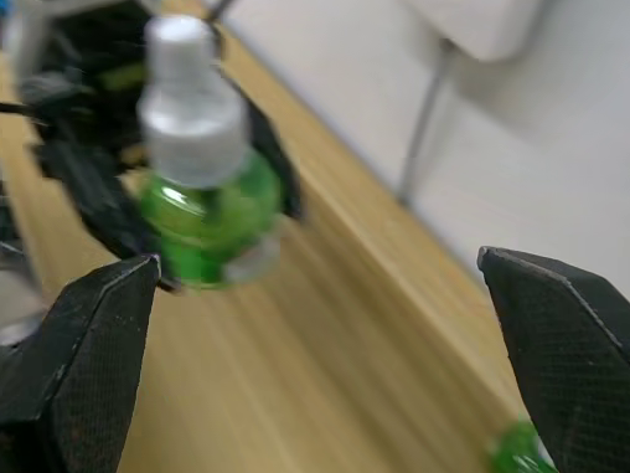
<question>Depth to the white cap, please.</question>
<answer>It's 11.9cm away.</answer>
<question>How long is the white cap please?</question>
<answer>Estimated 4.5cm.</answer>
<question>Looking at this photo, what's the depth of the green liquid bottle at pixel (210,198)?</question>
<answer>Its depth is about 13.9cm.</answer>
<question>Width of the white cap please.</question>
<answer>About 2.6cm.</answer>
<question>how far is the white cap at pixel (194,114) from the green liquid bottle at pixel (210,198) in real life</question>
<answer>approx 2.8cm</answer>
